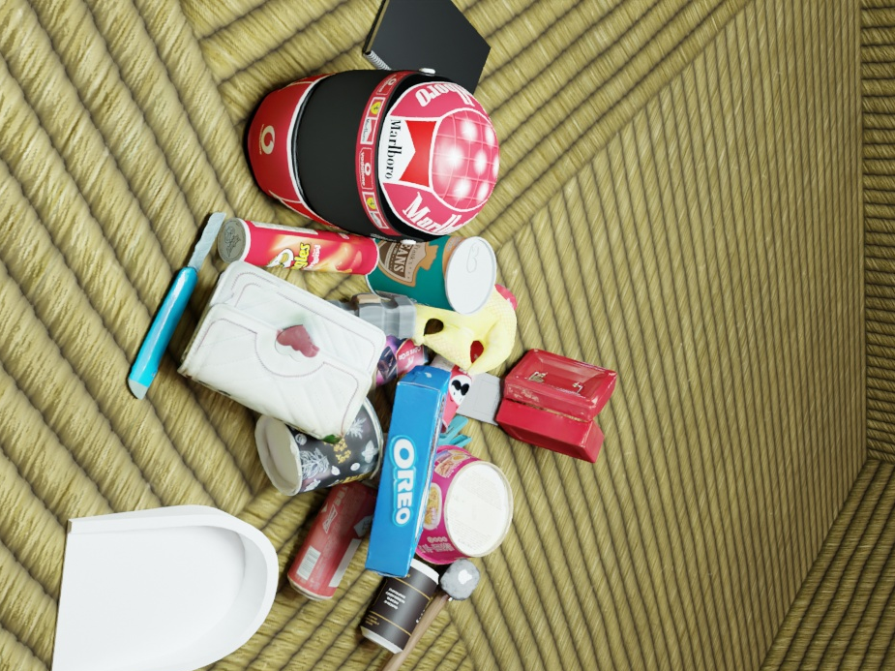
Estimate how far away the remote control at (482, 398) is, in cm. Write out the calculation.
Edge pixels: (490, 374), (476, 420)
Real span across the view ≈ 7.6 cm
Span in pixels = √((490 − 476)² + (420 − 374)²) = 48 px
Focal length ≈ 890 px
Depth = focal length × real span / span in pixels = 890 × 7.6 / 48 = 140.9 cm
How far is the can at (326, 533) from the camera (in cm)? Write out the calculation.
Edge pixels: (364, 483), (302, 595)
Real span across the view ≈ 16.8 cm
Span in pixels = √((364 − 302)² + (595 − 483)²) = 128 px
Depth = focal length × real span / span in pixels = 890 × 16.8 / 128 = 116.8 cm
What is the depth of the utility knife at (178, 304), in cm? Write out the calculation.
Edge pixels: (216, 211), (133, 396)
Real span across the view ≈ 21.9 cm
Span in pixels = √((216 − 133)² + (396 − 211)²) = 203 px
Depth = focal length × real span / span in pixels = 890 × 21.9 / 203 = 96.0 cm
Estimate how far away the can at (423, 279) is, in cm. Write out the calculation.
Edge pixels: (378, 251), (496, 279)
Real span across the view ≈ 15.9 cm
Span in pixels = √((496 − 378)² + (279 − 251)²) = 121 px
Depth = focal length × real span / span in pixels = 890 × 15.9 / 121 = 117.0 cm
